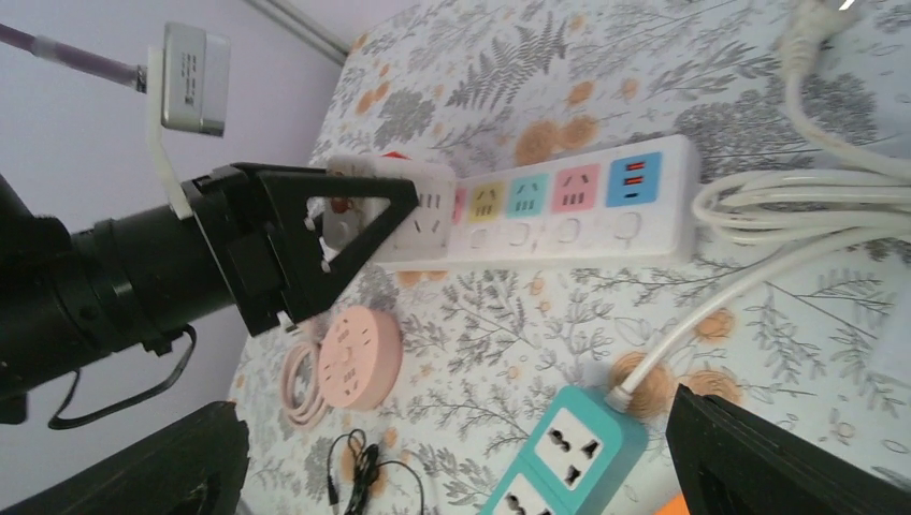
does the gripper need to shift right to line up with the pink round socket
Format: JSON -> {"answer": false}
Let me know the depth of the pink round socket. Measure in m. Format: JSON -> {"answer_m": 0.432}
